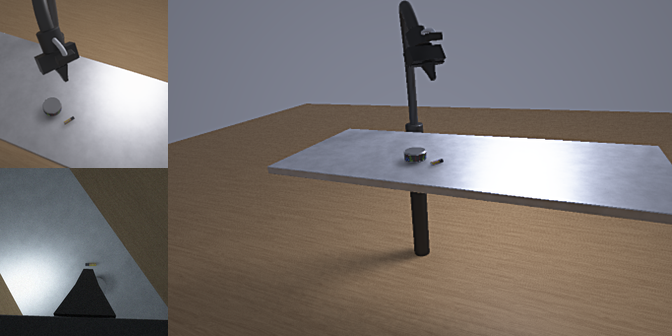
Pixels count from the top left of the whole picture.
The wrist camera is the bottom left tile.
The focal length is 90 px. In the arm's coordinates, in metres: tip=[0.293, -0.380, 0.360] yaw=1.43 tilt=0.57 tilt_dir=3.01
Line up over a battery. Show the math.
Battery: pixel (90, 264)
Going straight down, the gripper lands at: (90, 264)
Offset right in the image ≈ 0.000 m
Offset up in the image ≈ -0.002 m
Image right, in the arm's axes = (cos(yaw), sin(yaw)) = (cos(1.43), sin(1.43)) = (0.140, 0.990)
Image up, in the arm's axes = (-sin(yaw), cos(yaw)) = (-0.990, 0.140)
Move = offset right × image right + offset up × image up = 0.000 × (0.140, 0.990) + (-0.002) × (-0.990, 0.140) = (0.002, 0.000) m
Target = tip + move = (0.293, -0.380) + (0.002, 0.000) = (0.295, -0.380) m
Distance to move = √(0.002² + 0.000²) = 0.002 m
Already lined up (within 0.02 m)? 0.002 < 0.02, so yes
